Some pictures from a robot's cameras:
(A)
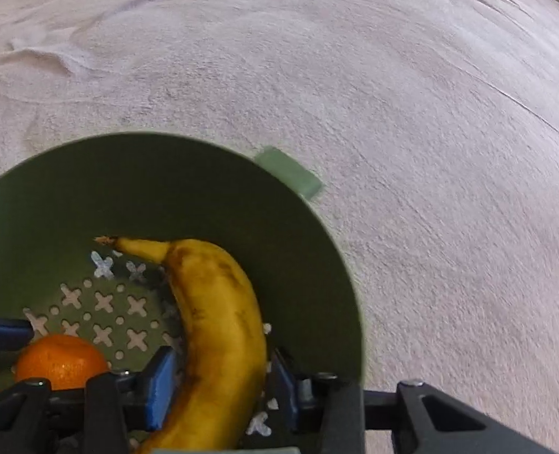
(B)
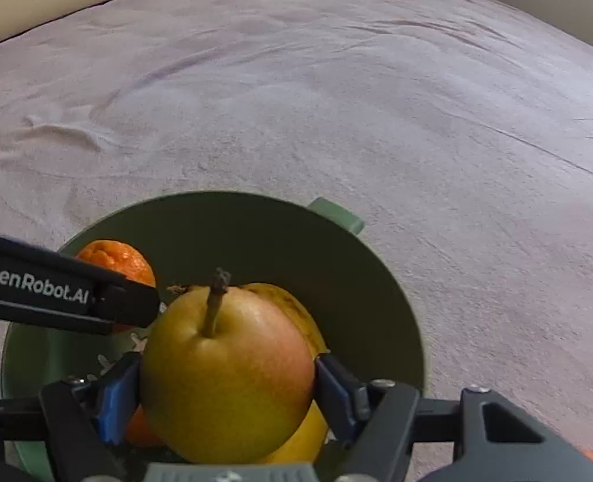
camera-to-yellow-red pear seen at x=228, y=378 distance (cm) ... 10.7
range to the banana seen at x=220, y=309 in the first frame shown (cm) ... 18.1
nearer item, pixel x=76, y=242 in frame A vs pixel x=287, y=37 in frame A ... pixel x=76, y=242 in frame A
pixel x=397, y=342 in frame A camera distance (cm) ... 21.6
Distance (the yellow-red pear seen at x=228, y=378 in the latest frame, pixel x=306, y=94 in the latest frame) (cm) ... 46.5
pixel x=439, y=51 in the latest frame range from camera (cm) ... 69.7
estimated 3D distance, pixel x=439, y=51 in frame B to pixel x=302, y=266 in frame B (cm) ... 62.1
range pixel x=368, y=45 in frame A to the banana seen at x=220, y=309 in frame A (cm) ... 35.4
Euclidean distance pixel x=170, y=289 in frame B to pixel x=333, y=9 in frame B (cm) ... 78.8
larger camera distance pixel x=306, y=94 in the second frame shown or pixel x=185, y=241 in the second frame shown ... pixel x=306, y=94 in the second frame shown
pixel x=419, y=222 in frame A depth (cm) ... 26.8
